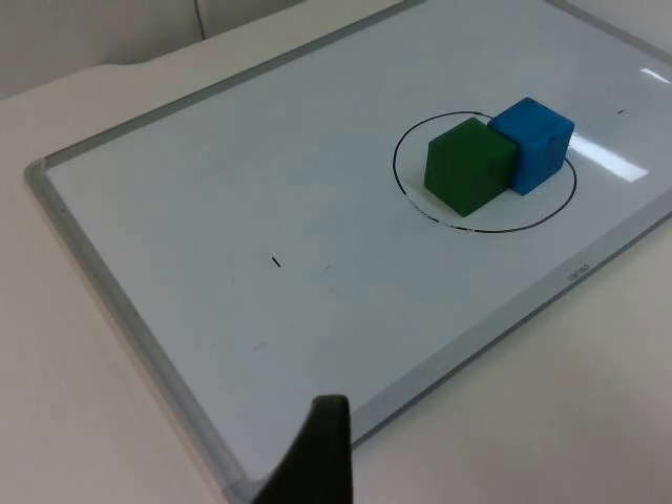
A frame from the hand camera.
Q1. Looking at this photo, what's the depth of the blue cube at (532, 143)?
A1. 20 inches.

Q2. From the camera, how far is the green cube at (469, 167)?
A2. 20 inches.

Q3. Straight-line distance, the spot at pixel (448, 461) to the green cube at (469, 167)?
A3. 9 inches.

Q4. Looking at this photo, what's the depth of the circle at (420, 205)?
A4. 21 inches.

